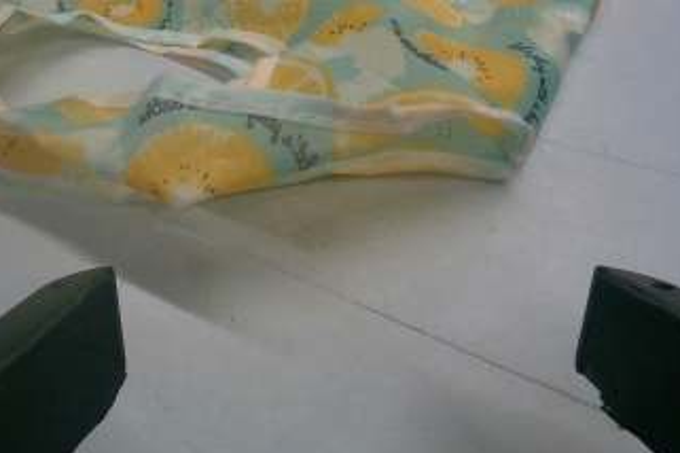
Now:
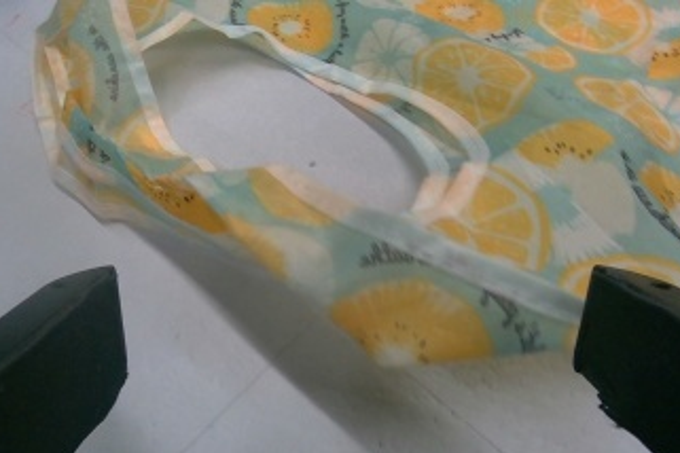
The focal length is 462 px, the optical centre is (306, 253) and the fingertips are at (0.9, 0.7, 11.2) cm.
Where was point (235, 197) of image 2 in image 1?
[39, 117]
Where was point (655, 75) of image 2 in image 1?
out of view
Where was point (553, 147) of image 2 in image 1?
[337, 29]
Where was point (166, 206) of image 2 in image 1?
out of view
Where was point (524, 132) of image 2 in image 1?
[315, 27]
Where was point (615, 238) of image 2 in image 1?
[392, 81]
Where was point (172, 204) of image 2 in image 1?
[0, 154]
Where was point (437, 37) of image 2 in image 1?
out of view
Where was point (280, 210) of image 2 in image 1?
[84, 119]
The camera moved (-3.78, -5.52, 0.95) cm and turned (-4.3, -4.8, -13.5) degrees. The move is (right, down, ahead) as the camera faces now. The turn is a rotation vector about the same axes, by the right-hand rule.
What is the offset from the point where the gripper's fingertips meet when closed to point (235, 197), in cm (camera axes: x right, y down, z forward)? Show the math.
In image 1: (39, 117)
Lens distortion: small
Without the rotation = (39, 117) rotated by (4.3, 4.8, 13.5) degrees = (123, 31)
Shift in y = 31 - 197 = -166 px
Pixels from centre = 31 - 253 = -222 px
Depth = (focal length × move down - pixels from centre × move ahead) / shift = (462 × (-5.52) - (-222) × 0.95) / (-166) = (-2550.24 - (-210.9)) / (-166) = -2339.34 / (-166) = 14.1 cm
Right of the camera = (x - centre x) × depth / focal length = (235 - 306) × 14.1 / 462 = -2.2 cm
Down from the camera = (y - centre y) × depth / focal length = (197 - 253) × 14.1 / 462 = -1.7 cm
Offset = (right, down, depth) - fingertips = (-2.2, -1.7, 14.1) - (0.9, 0.7, 11.2) = (-3.1, -2.4, 2.9) cm
Between the fingers? no
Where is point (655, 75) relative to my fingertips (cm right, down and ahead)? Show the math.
In image 1: out of view, so can't triangulate
Depth by eye ≈ 20.8 cm
Right of the camera ≈ 15.9 cm
Down from the camera ≈ -8.1 cm
Offset = (right, down, depth) - fingertips = (15.9, -8.1, 20.8) - (0.9, 0.7, 11.2) = (15.0, -8.8, 9.6) cm
Between the fingers? no
